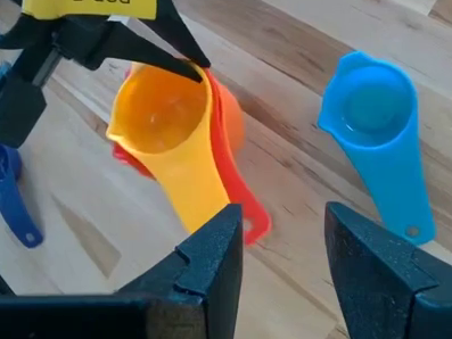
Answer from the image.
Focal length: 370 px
Prompt: Along the approach direction, how far is the teal cup at <372, 120> past the fingertips? A rough figure will do.
Response: 6 in along the approach axis.

Prompt: Check whether the teal cup at <372, 120> lies right of the TCP. (yes/no)
Response: yes

